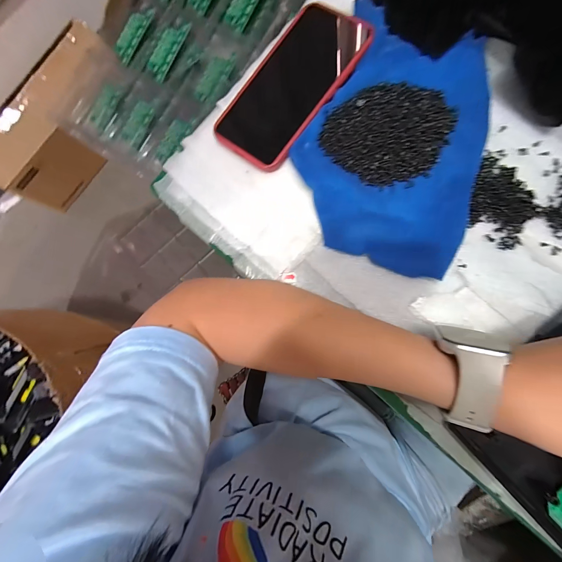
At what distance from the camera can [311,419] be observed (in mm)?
324

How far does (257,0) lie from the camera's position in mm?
539

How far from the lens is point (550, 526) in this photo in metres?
0.20

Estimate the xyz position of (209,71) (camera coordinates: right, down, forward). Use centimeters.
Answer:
(-14.8, -43.5, 57.1)

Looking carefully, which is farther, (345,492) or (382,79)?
(382,79)

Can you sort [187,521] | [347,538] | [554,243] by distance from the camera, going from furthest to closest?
[554,243] > [347,538] > [187,521]

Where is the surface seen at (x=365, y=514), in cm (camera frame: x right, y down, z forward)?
(6.1, 16.8, 19.8)

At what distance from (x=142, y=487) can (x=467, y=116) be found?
0.35 meters

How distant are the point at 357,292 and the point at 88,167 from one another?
1.35m

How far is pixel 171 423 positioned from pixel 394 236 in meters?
0.22

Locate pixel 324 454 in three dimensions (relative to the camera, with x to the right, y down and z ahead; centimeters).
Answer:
(3.8, 15.1, 23.8)

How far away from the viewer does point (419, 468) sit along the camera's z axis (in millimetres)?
401

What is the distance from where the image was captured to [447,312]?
0.23 metres

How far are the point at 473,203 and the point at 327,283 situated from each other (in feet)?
0.46

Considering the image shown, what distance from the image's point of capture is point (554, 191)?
23.0cm

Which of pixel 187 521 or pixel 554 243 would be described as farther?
pixel 554 243

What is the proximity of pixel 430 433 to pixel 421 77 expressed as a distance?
12.26 inches

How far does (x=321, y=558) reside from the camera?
0.16 meters

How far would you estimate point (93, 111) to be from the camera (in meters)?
0.59

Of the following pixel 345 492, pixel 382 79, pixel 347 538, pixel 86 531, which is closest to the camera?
pixel 86 531

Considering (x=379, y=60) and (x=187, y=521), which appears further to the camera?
(x=379, y=60)

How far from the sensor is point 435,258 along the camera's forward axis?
0.23 m

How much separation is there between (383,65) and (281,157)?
0.13 m
